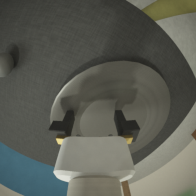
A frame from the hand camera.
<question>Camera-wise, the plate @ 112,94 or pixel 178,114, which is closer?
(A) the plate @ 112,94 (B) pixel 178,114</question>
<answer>A</answer>
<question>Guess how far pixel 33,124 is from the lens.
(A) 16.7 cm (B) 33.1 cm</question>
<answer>A</answer>
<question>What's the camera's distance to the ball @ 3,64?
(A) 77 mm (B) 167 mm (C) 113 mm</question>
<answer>A</answer>
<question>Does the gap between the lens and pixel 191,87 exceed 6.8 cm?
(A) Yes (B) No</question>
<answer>A</answer>
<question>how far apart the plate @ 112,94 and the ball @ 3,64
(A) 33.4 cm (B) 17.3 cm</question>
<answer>B</answer>
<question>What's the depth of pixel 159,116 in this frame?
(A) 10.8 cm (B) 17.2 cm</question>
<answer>B</answer>
